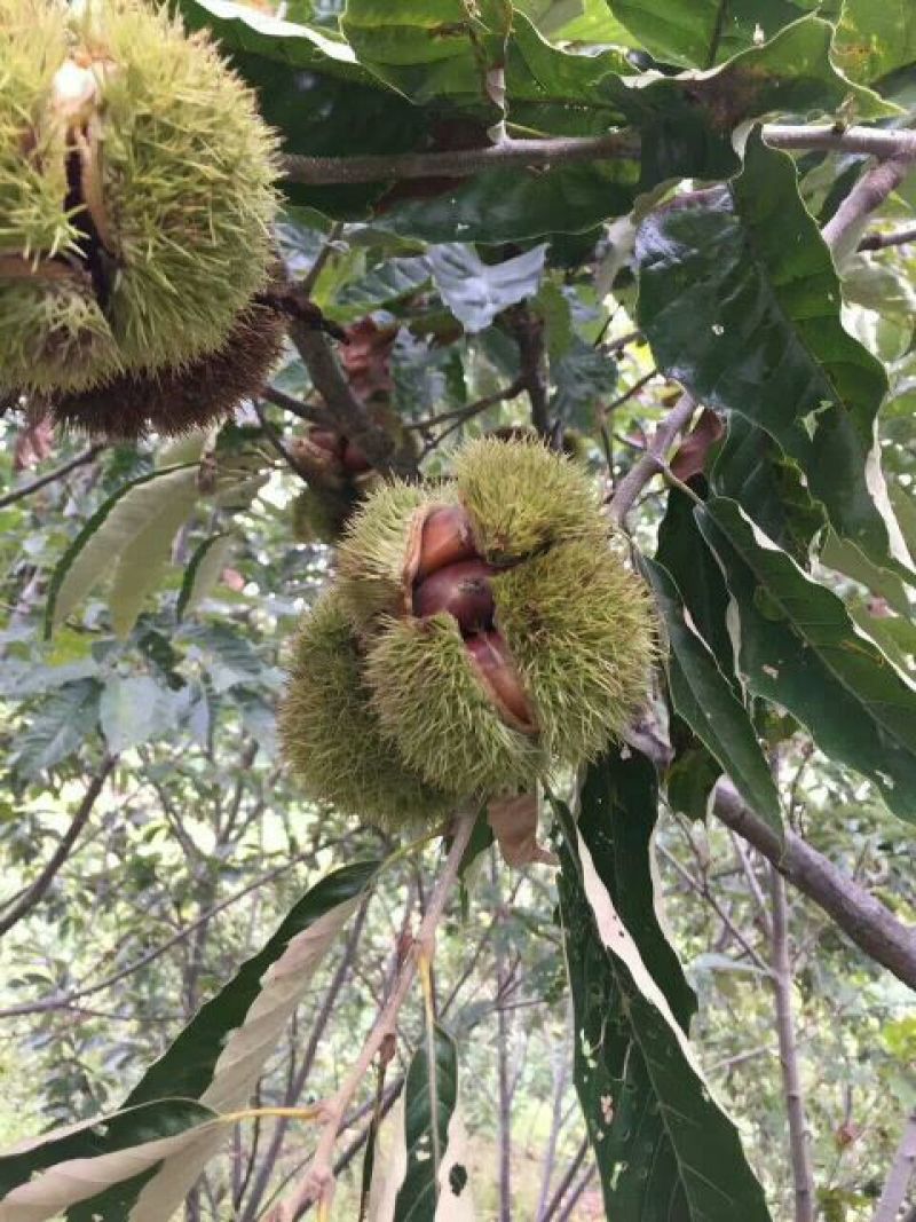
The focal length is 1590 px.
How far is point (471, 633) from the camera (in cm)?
37.9
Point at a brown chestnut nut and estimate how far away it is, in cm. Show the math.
Location: (500, 679)
Opposite edges: (479, 633), (530, 733)
Apparent span = √((530 − 479)² + (733 − 633)²) = 112 px
Physical span ≈ 2.6 cm
Distance from the camera = focal length × physical span ÷ apparent span = 1590 × 2.6 ÷ 112 = 36.9 cm
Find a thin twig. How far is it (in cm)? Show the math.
Location: (457, 159)
Opposite edges: (286, 174), (638, 144)
Apparent span = √((638 − 286)² + (174 − 144)²) = 353 px
Physical span ≈ 8.0 cm
Distance from the camera = focal length × physical span ÷ apparent span = 1590 × 8.0 ÷ 353 = 36.0 cm
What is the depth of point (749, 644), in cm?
38.9
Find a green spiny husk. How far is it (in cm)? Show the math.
Location: (346, 732)
Opposite edges: (299, 630), (392, 827)
Apparent span = √((392 − 299)² + (827 − 630)²) = 218 px
Physical span ≈ 5.6 cm
Distance from the camera = focal length × physical span ÷ apparent span = 1590 × 5.6 ÷ 218 = 40.8 cm
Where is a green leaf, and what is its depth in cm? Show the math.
Location: (711, 701)
Opposite edges: (642, 560), (780, 832)
Apparent span = √((780 − 642)² + (832 − 560)²) = 305 px
Physical span ≈ 7.1 cm
Distance from the camera = focal length × physical span ÷ apparent span = 1590 × 7.1 ÷ 305 = 37.0 cm
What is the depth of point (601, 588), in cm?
37.2
